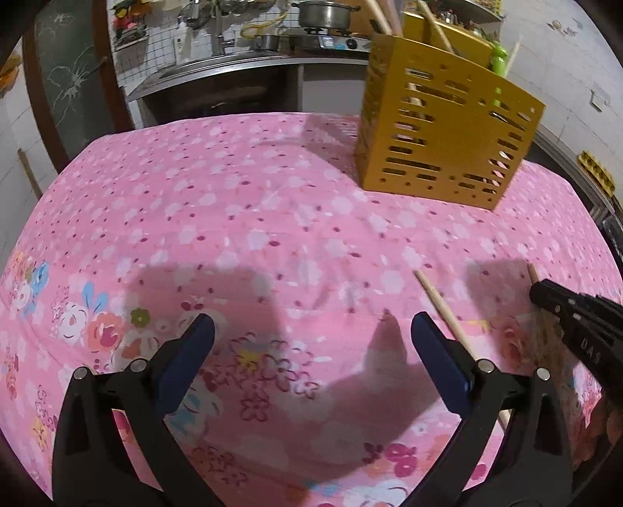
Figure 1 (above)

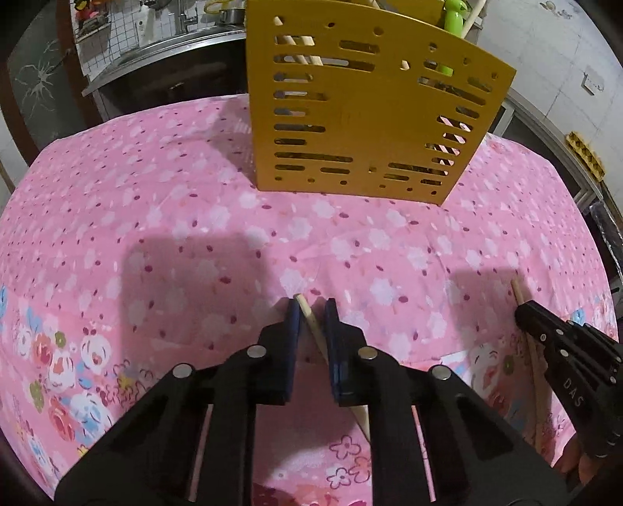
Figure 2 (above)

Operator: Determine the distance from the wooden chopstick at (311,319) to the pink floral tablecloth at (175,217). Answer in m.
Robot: 0.11m
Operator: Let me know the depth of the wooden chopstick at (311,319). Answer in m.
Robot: 0.12m
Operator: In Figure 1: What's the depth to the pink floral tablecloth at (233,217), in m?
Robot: 0.17m
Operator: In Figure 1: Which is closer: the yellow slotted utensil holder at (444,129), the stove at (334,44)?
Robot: the yellow slotted utensil holder
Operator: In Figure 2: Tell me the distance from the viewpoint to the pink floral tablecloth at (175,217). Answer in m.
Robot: 0.15m
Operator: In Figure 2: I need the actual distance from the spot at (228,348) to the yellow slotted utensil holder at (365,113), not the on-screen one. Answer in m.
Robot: 0.15m
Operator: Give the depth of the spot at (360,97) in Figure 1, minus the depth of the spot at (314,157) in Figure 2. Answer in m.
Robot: 0.81m
